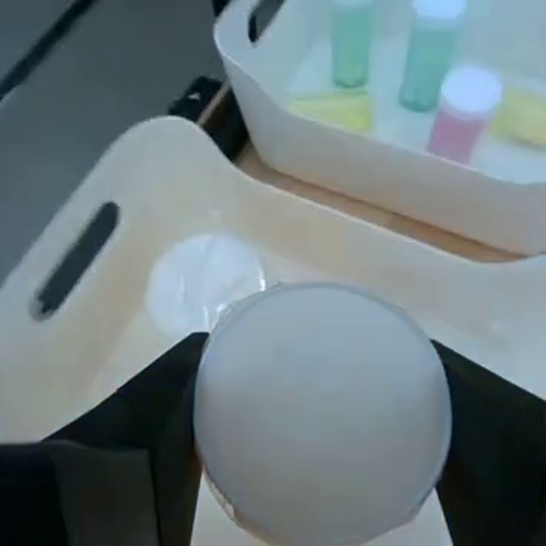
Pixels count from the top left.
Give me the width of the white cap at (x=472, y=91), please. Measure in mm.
approximately 25 mm
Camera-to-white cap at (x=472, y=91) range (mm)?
approximately 214 mm
